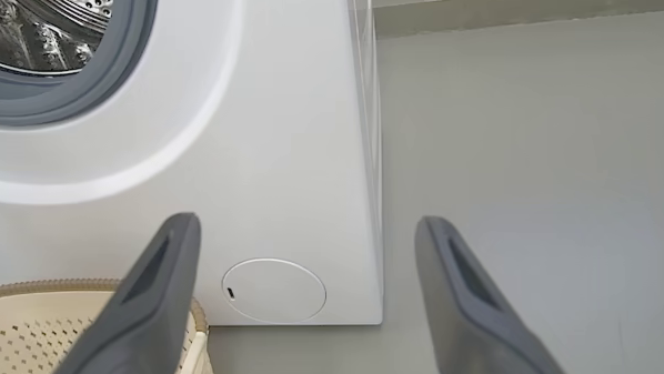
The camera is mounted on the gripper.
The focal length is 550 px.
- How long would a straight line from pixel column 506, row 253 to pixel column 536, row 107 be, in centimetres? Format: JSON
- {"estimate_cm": 32.9}
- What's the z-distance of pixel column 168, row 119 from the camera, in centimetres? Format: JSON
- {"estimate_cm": 43.5}
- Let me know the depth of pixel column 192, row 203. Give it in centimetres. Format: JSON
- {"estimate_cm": 47.3}
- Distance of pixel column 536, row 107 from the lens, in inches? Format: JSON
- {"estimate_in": 34.6}
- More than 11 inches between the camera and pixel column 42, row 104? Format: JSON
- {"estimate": true}
